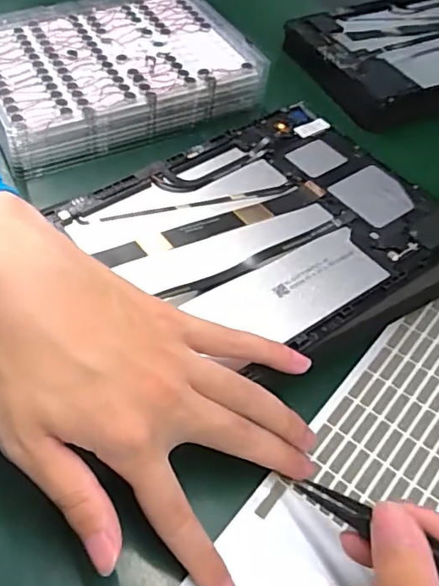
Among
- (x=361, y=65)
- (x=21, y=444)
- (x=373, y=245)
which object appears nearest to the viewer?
(x=21, y=444)

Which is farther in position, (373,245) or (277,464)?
(373,245)

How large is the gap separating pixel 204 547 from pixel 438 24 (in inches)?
20.85

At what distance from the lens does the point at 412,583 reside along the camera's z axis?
0.195 meters

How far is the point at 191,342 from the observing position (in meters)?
0.239

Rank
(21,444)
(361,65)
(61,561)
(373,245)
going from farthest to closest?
(361,65), (373,245), (61,561), (21,444)

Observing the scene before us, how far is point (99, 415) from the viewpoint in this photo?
0.201 m

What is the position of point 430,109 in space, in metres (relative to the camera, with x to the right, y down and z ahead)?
(0.168, -0.151, 0.495)

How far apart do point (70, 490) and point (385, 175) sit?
0.267 meters

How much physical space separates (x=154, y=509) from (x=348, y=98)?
1.308 ft

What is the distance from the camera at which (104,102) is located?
406 millimetres

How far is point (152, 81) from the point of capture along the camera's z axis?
43.1 cm

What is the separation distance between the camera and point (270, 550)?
25.2 cm

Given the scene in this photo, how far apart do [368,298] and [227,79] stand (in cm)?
23.3

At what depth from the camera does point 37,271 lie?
0.199 meters

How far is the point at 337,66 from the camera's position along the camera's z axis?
498mm

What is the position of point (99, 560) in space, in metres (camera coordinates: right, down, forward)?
(-0.047, 0.102, 0.201)

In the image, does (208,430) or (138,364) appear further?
(208,430)

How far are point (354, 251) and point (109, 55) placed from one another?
27.2 cm

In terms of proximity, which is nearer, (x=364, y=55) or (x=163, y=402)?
(x=163, y=402)

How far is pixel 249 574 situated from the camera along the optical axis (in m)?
0.245

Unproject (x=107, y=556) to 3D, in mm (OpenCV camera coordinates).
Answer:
(-44, 100, 202)

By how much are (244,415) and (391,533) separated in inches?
2.76
